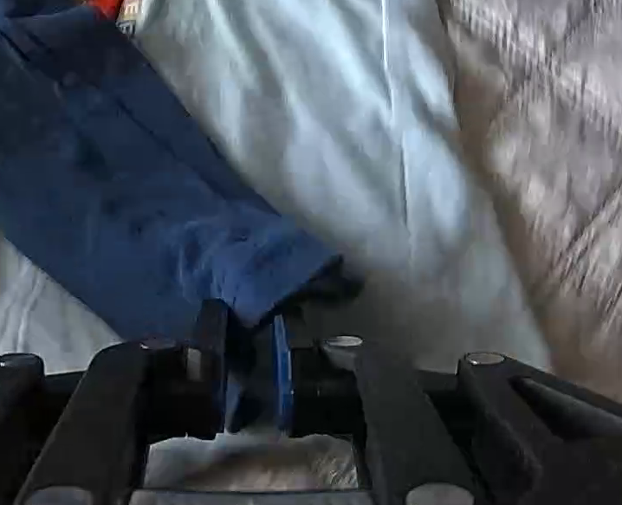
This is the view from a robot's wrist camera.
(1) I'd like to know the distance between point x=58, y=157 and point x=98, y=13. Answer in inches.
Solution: Approximately 2.7 inches.
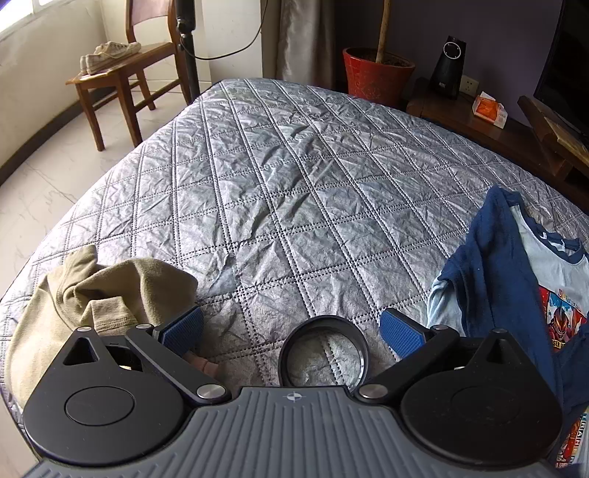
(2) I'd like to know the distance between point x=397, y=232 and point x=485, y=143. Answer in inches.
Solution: Approximately 29.2 inches.
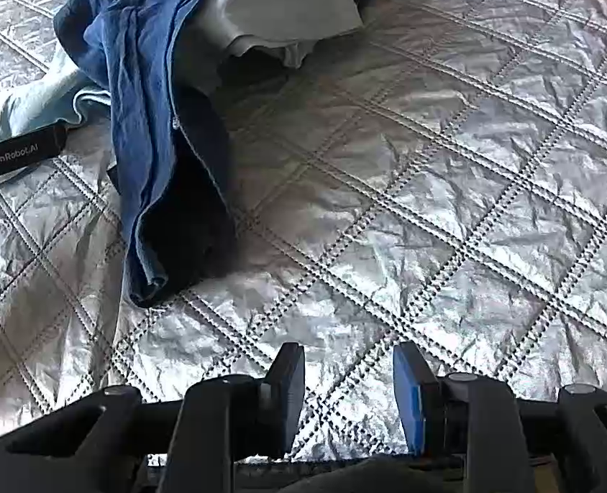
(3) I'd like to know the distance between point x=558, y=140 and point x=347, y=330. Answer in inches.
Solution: Approximately 5.5 inches.
